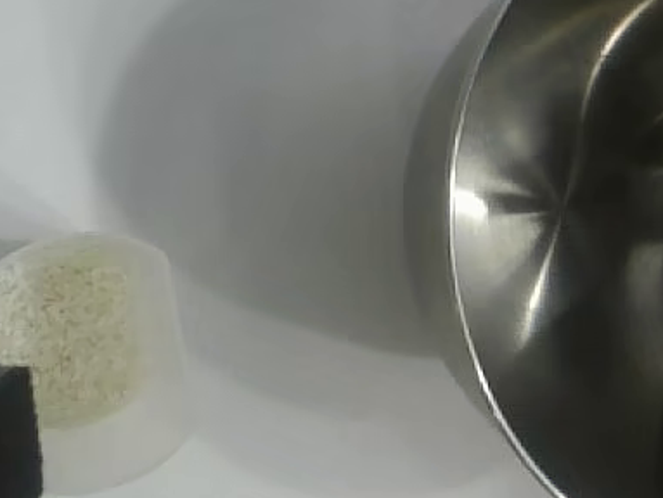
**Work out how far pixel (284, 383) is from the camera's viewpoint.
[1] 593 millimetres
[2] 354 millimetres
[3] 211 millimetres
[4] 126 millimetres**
[2] 354 millimetres

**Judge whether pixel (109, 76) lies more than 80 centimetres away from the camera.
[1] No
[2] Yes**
[1] No

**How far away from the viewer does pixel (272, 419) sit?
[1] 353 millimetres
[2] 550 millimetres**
[1] 353 millimetres

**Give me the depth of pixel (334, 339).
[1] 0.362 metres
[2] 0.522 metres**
[1] 0.362 metres

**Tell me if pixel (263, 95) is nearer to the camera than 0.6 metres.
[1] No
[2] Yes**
[2] Yes

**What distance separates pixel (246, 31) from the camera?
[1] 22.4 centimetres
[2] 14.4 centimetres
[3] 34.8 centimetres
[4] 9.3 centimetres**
[3] 34.8 centimetres

